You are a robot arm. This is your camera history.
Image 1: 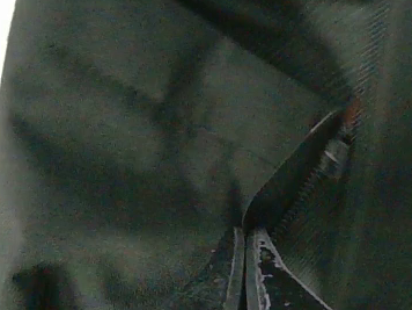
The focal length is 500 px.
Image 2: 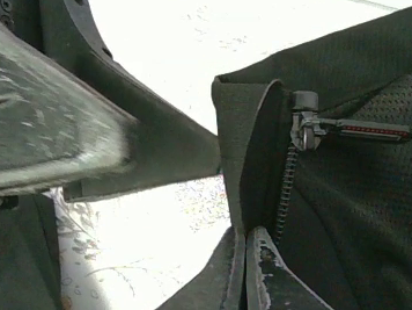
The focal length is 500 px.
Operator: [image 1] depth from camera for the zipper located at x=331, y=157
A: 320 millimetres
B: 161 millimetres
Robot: B
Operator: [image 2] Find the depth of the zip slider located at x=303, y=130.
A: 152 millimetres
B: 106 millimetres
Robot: A
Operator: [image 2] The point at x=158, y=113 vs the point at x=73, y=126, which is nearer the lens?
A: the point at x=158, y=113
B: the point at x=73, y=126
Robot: B
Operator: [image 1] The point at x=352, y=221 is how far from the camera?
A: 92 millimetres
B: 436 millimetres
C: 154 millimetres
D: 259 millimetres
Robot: C
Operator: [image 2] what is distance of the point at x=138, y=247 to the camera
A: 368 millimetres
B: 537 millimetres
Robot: A
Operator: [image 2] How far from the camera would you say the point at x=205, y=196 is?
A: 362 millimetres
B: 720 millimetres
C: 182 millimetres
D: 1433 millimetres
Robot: A
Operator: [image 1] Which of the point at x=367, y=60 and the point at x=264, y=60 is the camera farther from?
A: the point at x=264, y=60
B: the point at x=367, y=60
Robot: A
